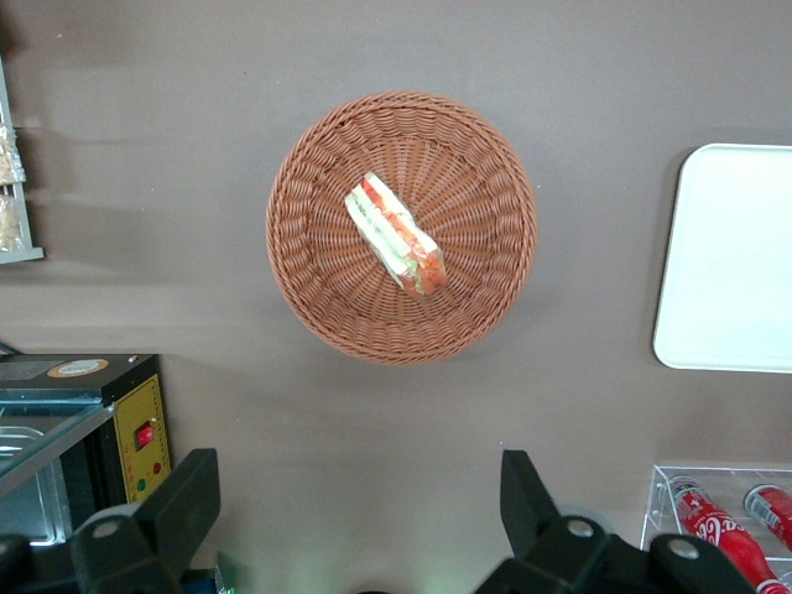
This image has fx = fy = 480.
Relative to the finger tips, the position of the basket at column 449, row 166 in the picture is higher.
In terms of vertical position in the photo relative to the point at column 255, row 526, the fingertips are further up.
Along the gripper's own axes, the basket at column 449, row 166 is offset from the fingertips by 7 centimeters to the right, 14 centimeters up and 41 centimeters forward.
